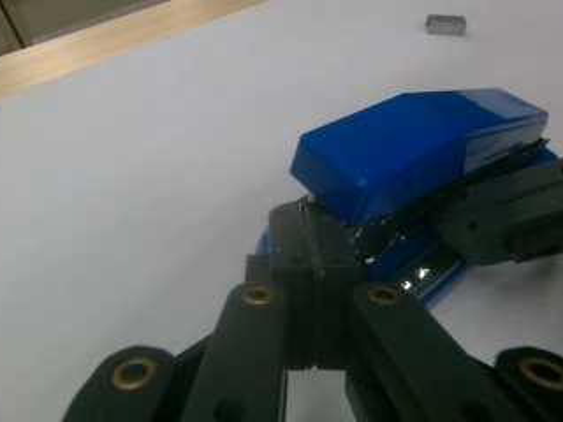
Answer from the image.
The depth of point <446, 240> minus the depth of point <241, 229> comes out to -0.027 meters.
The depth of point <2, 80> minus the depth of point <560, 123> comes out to 0.058 meters.
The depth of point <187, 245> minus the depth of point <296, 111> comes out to -0.056 meters.
